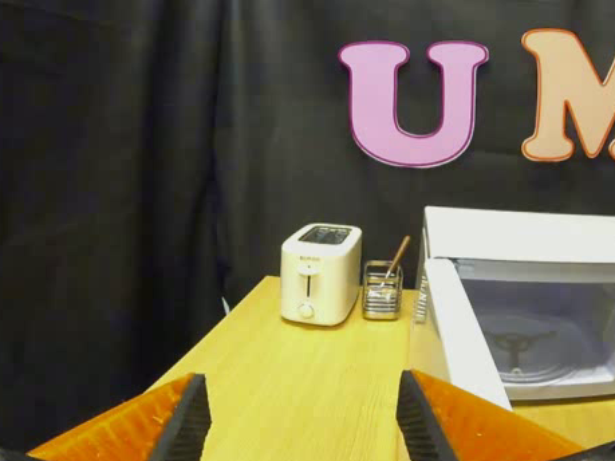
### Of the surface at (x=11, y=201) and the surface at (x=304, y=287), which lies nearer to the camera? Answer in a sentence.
Between the surface at (x=304, y=287) and the surface at (x=11, y=201), the nearer to the camera turns out to be the surface at (x=11, y=201).

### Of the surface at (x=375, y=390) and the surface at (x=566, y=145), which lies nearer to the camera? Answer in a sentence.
Between the surface at (x=566, y=145) and the surface at (x=375, y=390), the nearer to the camera turns out to be the surface at (x=375, y=390).

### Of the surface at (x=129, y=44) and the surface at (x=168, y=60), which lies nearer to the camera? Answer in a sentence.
Between the surface at (x=168, y=60) and the surface at (x=129, y=44), the nearer to the camera turns out to be the surface at (x=129, y=44).

